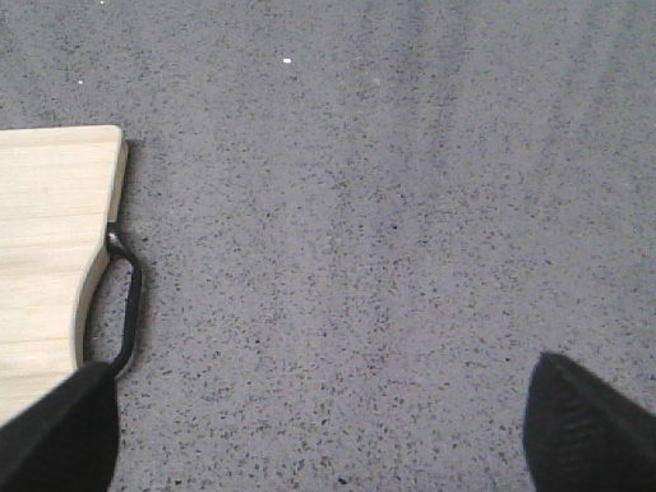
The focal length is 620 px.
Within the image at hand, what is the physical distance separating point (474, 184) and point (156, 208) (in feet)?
0.657

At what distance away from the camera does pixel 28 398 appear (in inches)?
11.29

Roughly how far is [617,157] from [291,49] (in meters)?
0.252

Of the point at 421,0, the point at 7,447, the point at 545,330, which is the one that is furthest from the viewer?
the point at 421,0

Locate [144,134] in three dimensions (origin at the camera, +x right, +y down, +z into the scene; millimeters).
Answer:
(-125, -76, 426)

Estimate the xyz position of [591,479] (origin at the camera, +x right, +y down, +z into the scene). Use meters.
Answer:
(0.039, 0.035, 0.094)

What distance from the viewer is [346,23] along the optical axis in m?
0.516

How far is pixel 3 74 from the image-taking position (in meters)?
0.465

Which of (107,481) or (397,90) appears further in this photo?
(397,90)

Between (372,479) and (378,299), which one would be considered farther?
(378,299)

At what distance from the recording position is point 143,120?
0.436 meters

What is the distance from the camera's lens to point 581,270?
1.173 feet

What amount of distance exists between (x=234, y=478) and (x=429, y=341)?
0.386ft

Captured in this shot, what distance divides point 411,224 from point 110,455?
28.7 cm

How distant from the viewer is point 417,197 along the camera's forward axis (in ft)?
1.286

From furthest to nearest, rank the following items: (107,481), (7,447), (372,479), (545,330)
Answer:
(545,330) > (372,479) > (107,481) > (7,447)

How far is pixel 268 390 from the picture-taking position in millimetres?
309

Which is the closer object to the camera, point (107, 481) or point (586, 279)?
point (107, 481)

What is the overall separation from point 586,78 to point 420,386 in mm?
293

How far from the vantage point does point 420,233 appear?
1.226ft

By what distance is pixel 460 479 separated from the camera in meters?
0.283

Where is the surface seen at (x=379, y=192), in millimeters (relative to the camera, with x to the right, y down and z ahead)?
(33, -34, 395)

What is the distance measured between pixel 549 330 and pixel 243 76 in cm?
28.5
